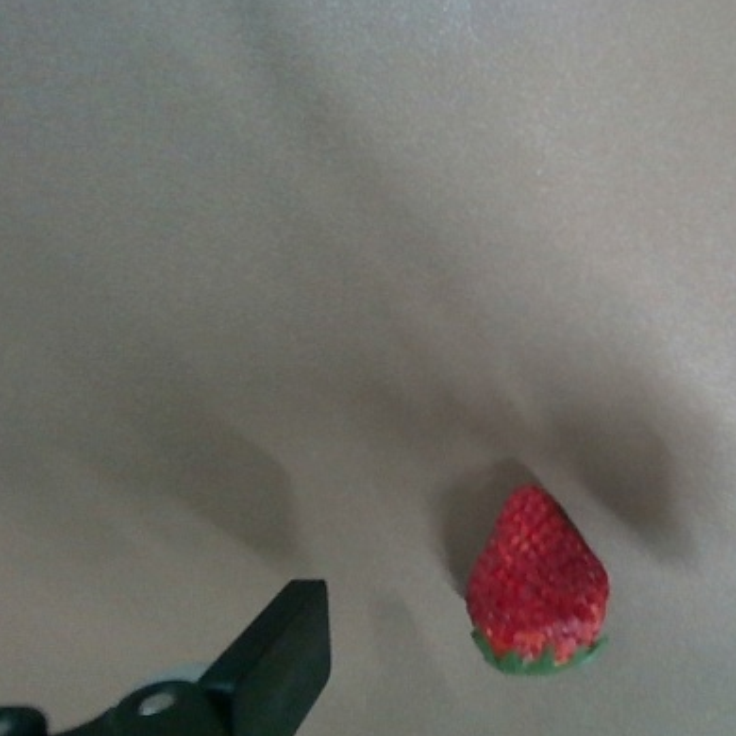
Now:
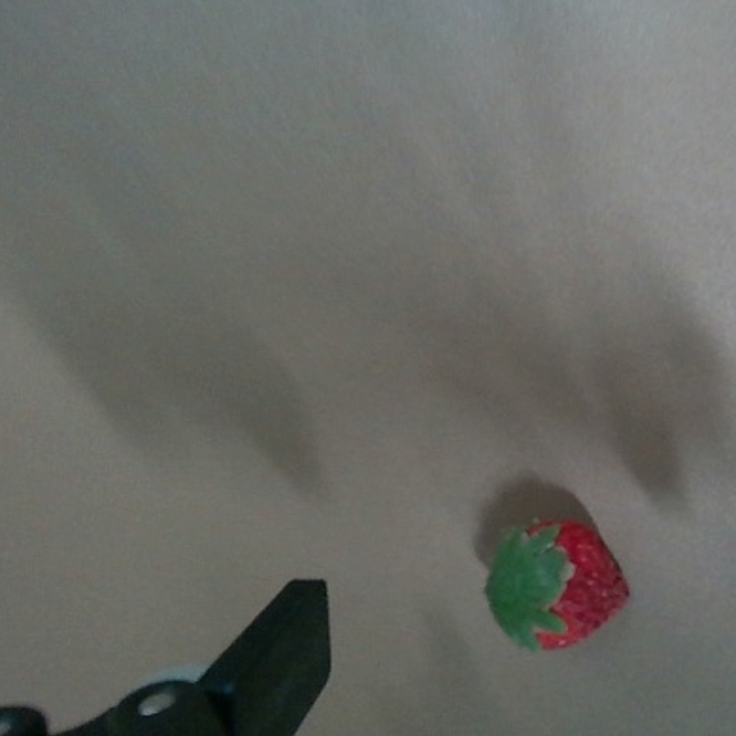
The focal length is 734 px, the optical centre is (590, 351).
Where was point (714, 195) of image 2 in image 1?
[518, 118]
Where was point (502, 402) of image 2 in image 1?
[315, 389]
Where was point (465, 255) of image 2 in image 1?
[242, 223]
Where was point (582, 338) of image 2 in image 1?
[394, 302]
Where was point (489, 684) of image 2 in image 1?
[355, 719]
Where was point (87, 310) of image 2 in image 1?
out of view
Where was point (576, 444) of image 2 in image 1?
[408, 425]
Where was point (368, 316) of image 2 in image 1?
[140, 308]
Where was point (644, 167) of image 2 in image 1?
[433, 95]
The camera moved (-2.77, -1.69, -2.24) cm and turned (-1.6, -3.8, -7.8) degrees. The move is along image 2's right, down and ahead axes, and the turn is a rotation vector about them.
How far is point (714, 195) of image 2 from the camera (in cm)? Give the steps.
Same point in image 1: (518, 118)
Lens distortion: small
With the camera's turn undone = (518, 118) rotated by (1.6, 3.8, 7.8) degrees = (600, 92)
Parallax in x = 600 - 714 = -114 px
Pixels from centre = 600 - 590 = 10 px
Depth = (focal length * move right - pixels from centre * move ahead) / parallax = (734 * (-2.77) - 10 * (-2.24)) / (-114) = (-2033.18 - (-22.4)) / (-114) = -2010.78 / (-114) = 17.6 cm
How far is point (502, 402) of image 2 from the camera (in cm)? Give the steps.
Same point in image 1: (315, 389)
Lens distortion: small
With the camera's turn undone = (315, 389) rotated by (1.6, 3.8, 7.8) degrees = (368, 334)
Parallax in x = 368 - 502 = -134 px
Pixels from centre = 368 - 590 = -222 px
Depth = (focal length * move right - pixels from centre * move ahead) / parallax = (734 * (-2.77) - (-222) * (-2.24)) / (-134) = (-2033.18 - 497.28) / (-134) = -2530.46 / (-134) = 18.9 cm
